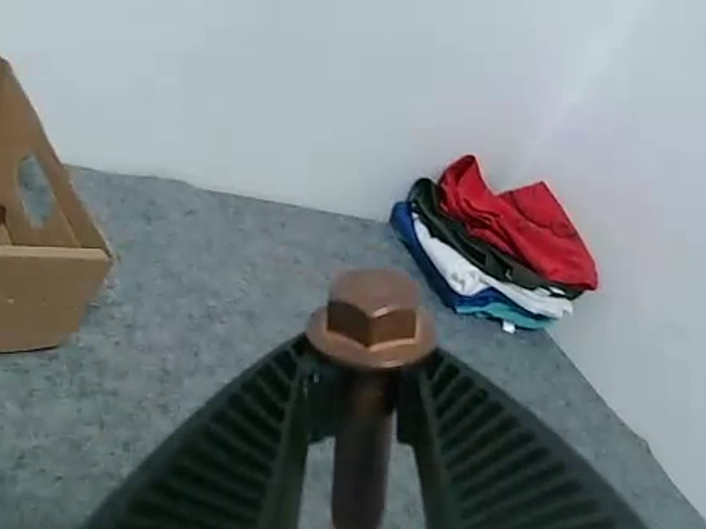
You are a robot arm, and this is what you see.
### point (172, 190) or the copper bolt at (372, 324) nearer to camera
copper bolt at (372, 324)

### is point (290, 23) further away than 1000mm from cam
True or false?
false

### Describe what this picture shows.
A black ribbed gripper holds a copper-coloured hex-head bolt above a grey floor, with a pile of folded cloth near the white walls and part of a brown box-like container at the left.

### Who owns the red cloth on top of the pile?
The photo can't tell.

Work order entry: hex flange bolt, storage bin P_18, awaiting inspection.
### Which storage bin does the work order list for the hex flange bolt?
The work order lists storage bin P_18.

### Between point (606, 195) and point (128, 367), which is nearer the lens?
point (128, 367)

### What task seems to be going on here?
A gripper seems to be holding up a bolt, perhaps to move it somewhere.

